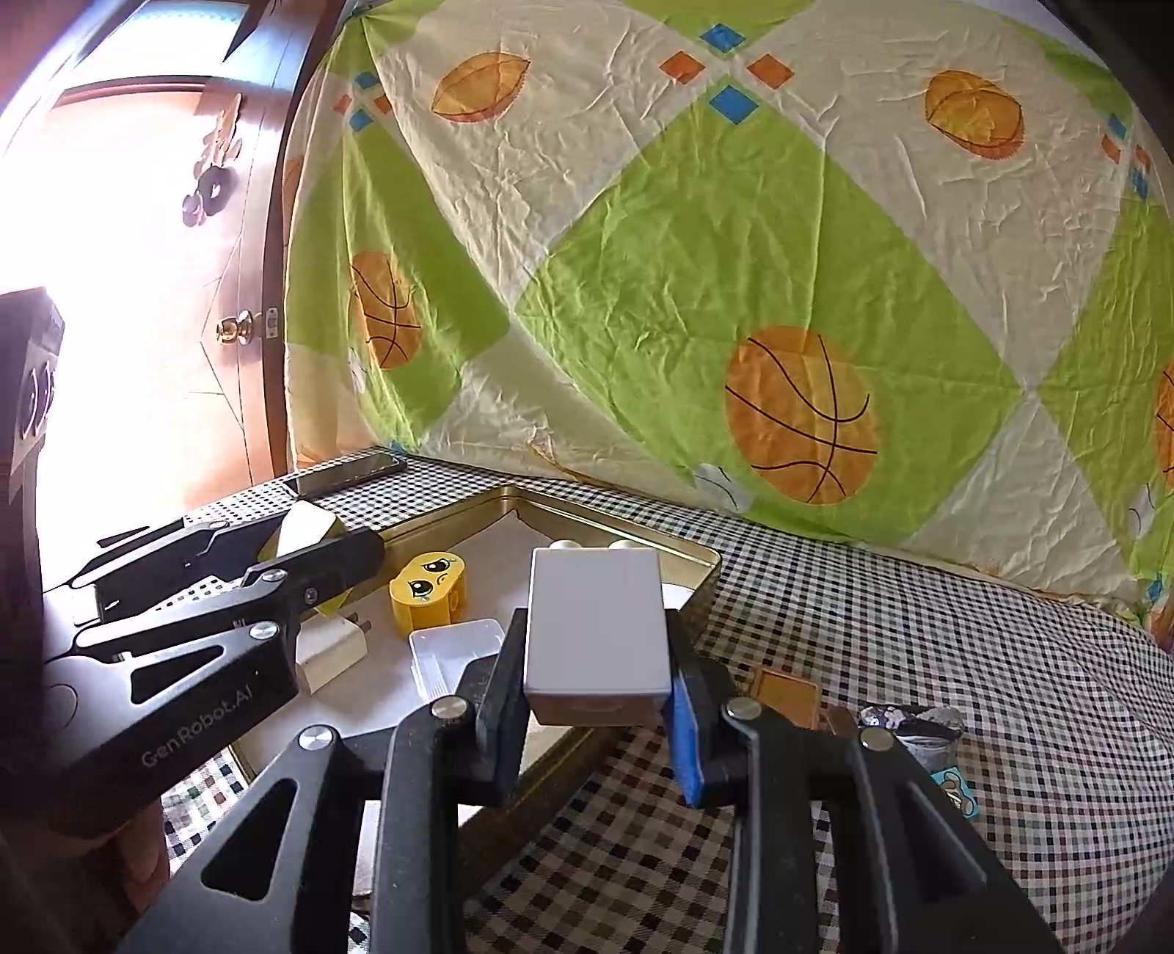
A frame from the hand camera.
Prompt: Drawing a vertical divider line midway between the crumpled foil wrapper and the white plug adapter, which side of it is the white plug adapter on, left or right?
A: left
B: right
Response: A

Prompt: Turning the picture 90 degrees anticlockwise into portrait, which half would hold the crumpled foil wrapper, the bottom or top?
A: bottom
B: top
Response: B

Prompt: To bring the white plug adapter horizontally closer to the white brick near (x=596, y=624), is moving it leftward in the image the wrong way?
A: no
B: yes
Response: B

